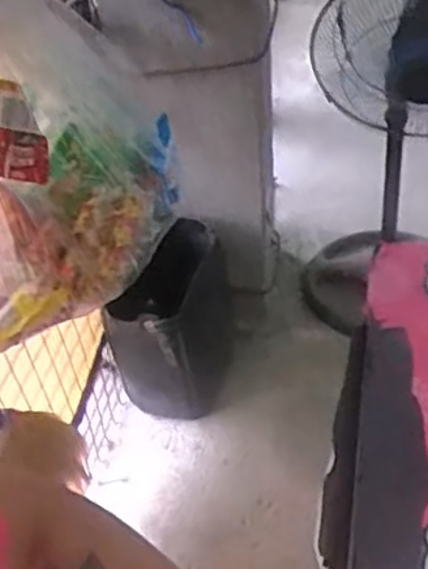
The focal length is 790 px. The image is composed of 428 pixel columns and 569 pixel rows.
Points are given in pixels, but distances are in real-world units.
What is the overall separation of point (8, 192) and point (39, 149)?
0.078 metres

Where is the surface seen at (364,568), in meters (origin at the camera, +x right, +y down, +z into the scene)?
(0.117, 0.221, 0.602)

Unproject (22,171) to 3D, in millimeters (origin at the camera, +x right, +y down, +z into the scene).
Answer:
(-239, -140, 996)

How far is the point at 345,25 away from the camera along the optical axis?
1.608 m

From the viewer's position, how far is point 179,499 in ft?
5.899

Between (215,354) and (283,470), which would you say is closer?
(283,470)

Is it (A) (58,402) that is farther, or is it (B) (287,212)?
(B) (287,212)

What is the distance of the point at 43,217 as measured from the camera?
3.380 feet

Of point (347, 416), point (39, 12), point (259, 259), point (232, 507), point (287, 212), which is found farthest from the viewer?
point (287, 212)

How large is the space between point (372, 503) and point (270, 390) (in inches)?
51.76

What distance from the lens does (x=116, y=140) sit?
1111 mm

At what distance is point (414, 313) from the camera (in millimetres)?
810

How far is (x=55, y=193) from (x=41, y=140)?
7.7cm

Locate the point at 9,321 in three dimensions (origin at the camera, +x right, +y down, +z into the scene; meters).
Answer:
(-0.278, 0.051, 1.071)

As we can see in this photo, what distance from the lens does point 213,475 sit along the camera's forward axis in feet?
5.846

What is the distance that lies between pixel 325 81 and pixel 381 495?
3.995ft

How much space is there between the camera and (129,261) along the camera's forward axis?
3.619 ft

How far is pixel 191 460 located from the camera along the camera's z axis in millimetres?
1855

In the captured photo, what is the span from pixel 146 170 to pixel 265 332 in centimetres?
104.2

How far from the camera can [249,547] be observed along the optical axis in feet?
5.384

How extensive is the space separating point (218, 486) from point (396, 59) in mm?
982

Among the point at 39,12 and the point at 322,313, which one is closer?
the point at 39,12

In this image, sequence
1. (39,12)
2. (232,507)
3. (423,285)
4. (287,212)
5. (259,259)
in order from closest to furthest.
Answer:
(423,285) < (39,12) < (232,507) < (259,259) < (287,212)
